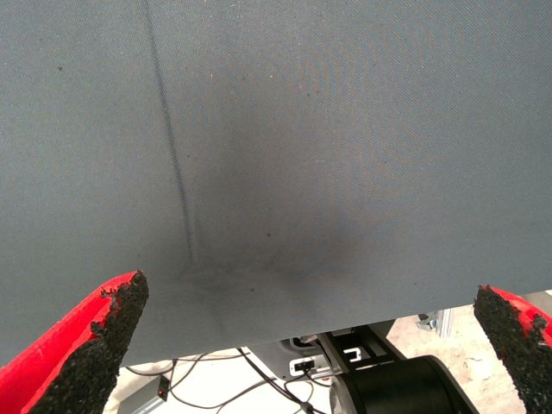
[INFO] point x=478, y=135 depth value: 8 inches
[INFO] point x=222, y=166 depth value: 7 inches
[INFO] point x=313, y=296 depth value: 8 inches
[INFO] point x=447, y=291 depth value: 9 inches
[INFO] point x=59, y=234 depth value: 7 inches
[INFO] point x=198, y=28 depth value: 6 inches
